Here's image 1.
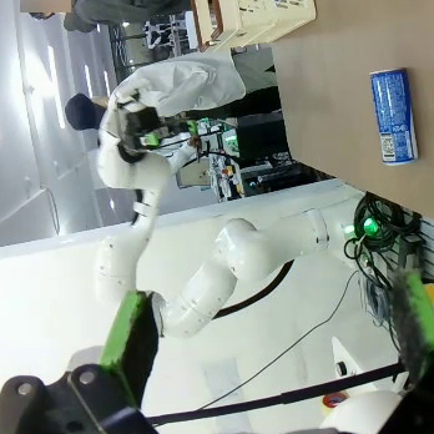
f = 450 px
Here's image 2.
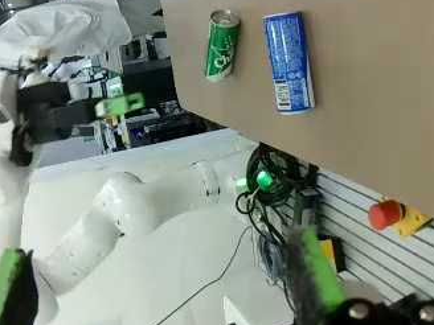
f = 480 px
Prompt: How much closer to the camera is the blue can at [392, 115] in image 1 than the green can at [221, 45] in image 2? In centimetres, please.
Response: 21.4 centimetres.

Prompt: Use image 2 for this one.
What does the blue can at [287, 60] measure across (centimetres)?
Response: Around 5.2 centimetres.

